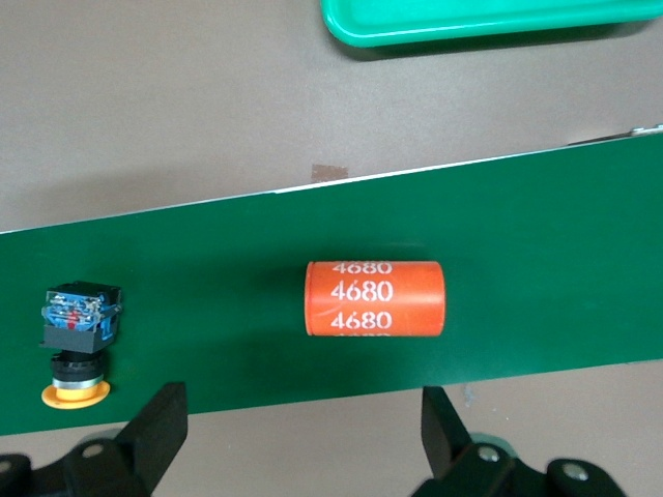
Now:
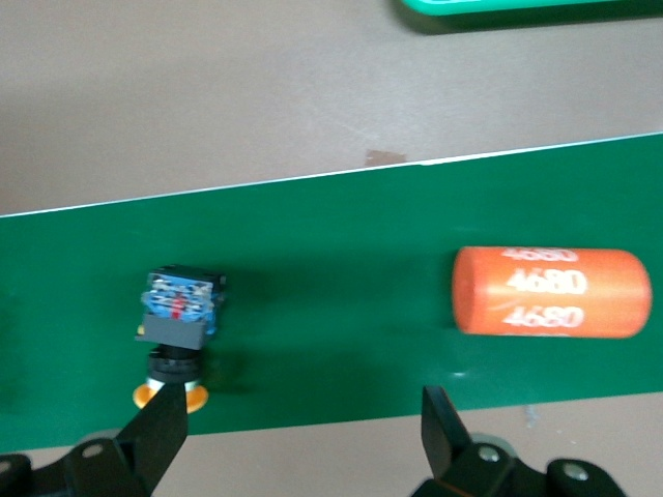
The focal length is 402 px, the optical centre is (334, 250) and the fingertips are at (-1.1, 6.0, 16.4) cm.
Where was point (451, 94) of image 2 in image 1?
[385, 113]
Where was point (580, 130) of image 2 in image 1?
[499, 143]
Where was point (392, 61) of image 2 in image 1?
[331, 85]
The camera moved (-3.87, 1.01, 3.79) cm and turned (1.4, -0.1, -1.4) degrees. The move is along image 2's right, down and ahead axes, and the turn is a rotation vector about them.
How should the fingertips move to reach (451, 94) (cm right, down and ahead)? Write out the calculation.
Match in image 1: (385, 113)
Lens distortion: small
Corrected for the turn = (385, 113) rotated by (-1.4, 0.1, 1.4) degrees = (388, 125)
Shift in x = 388 − 451 = -63 px
Pixels from centre = 388 − 334 = 54 px
Depth = (focal length × move right − pixels from centre × move ahead) ÷ shift = (402 × (-3.87) − 54 × 3.79) ÷ (-63) = (-1555.74 − 204.66) ÷ (-63) = -1760.4 ÷ (-63) = 27.9 cm
Right of the camera = (x − centre x) × depth ÷ focal length = (451 − 334) × 27.9 ÷ 402 = 8.1 cm
Down from the camera = (y − centre y) × depth ÷ focal length = (94 − 250) × 27.9 ÷ 402 = -10.8 cm
From the fingertips = (right, down, depth) − fingertips = (8.1, -10.8, 27.9) − (-1.1, 6.0, 16.4) = (9.2, -16.8, 11.5) cm
If I closed now, would that point be between the fingertips? no
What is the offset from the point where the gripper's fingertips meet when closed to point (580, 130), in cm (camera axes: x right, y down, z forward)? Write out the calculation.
Match in image 1: (499, 143)
Lens distortion: small
Corrected for the turn = (499, 143) rotated by (-1.4, 0.1, 1.4) degrees = (501, 157)
Shift in x = 501 − 580 = -79 px
Pixels from centre = 501 − 334 = 167 px
Depth = (focal length × move right − pixels from centre × move ahead) ÷ shift = (402 × (-3.87) − 167 × 3.79) ÷ (-79) = (-1555.74 − 632.93) ÷ (-79) = -2188.67 ÷ (-79) = 27.7 cm
Right of the camera ≈ 17.2 cm
Down from the camera ≈ -8.3 cm
From the fingertips = (right, down, depth) − fingertips = (17.2, -8.3, 27.7) − (-1.1, 6.0, 16.4) = (18.3, -14.3, 11.3) cm
If I closed now, would that point be between the fingertips? no
